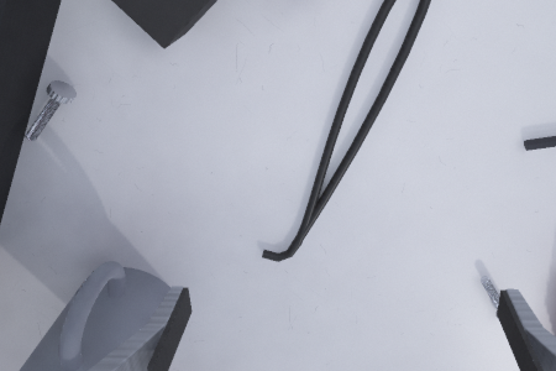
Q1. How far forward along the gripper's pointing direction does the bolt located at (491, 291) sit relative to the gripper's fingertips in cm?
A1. 12

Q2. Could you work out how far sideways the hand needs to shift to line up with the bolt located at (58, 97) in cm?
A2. 15 to the left

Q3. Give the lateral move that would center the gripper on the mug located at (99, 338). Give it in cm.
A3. 14 to the left

